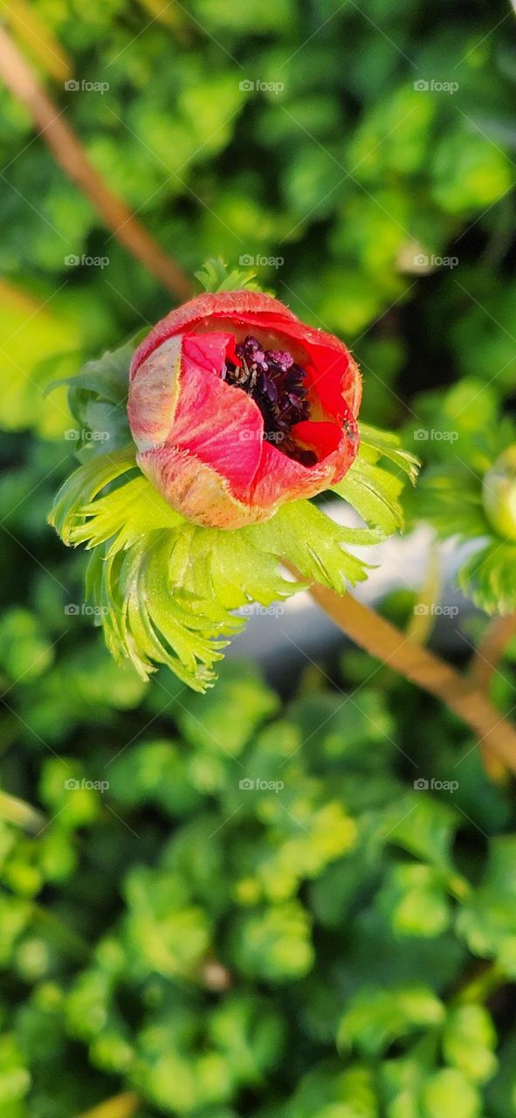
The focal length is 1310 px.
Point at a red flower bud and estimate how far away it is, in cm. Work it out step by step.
Location: (241, 410)
Edge pixels: (130, 384), (357, 436)
Size in pixels = √((357 - 130)² + (436 - 384)²) = 233 px
Actual size ≈ 3.0 cm
Depth = focal length × actual size / size in pixels = 1310 × 3.0 / 233 = 16.9 cm
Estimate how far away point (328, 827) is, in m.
0.273
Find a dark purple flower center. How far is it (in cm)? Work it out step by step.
Location: (274, 392)
Edge pixels: (246, 338), (309, 465)
Size in pixels = √((309 - 246)² + (465 - 338)²) = 142 px
Actual size ≈ 1.9 cm
Depth = focal length × actual size / size in pixels = 1310 × 1.9 / 142 = 17.5 cm
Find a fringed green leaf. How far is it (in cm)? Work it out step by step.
Location: (379, 479)
Edge pixels: (372, 541), (381, 431)
Size in pixels = √((381 - 372)² + (541 - 431)²) = 110 px
Actual size ≈ 1.6 cm
Depth = focal length × actual size / size in pixels = 1310 × 1.6 / 110 = 19.1 cm
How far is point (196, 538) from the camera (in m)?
0.179
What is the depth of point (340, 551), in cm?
18.1
